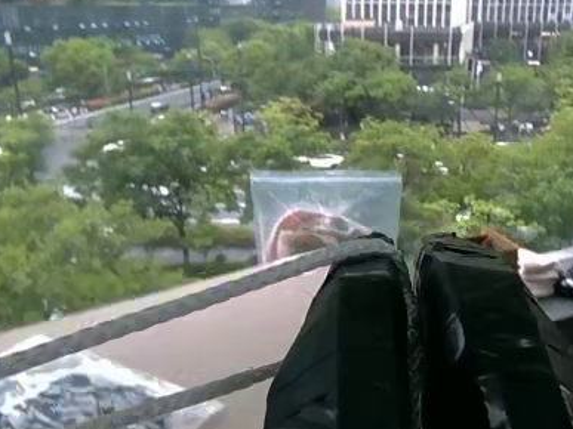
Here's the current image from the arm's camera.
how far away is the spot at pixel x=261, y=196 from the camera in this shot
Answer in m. 0.919 m
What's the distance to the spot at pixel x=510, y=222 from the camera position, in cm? 108.3 cm
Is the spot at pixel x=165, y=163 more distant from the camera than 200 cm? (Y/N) N
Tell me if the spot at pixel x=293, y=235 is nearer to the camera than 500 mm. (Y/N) N
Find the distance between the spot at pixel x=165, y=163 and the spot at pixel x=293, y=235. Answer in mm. 222 mm
